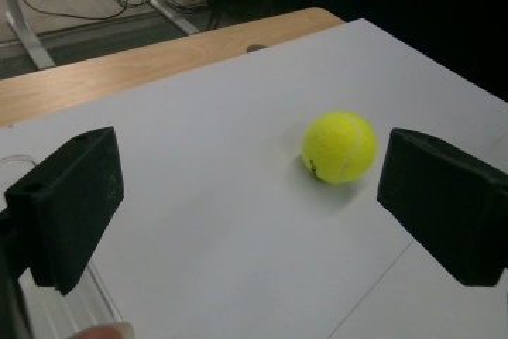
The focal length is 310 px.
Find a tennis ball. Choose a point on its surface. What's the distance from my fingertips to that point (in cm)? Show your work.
Where the fingertips would meet: at (244, 156), depth ≈ 10.8 cm
Tennis ball: at (340, 140), depth ≈ 25.6 cm
Forward = object depth - fingertip depth = 25.6 - 10.8 = 14.8 cm
Right of the fingertips ≈ 8.7 cm
Down from the fingertips ≈ -2.0 cm
Straight-line distance = sqrt(forward^2 + right^2 + down^2) = sqrt(14.8^2 + 8.7^2 + (-2.0)^2) = 17.3 cm
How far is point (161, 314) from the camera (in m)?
0.198
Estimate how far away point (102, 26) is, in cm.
170.0
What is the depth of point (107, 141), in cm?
8.9
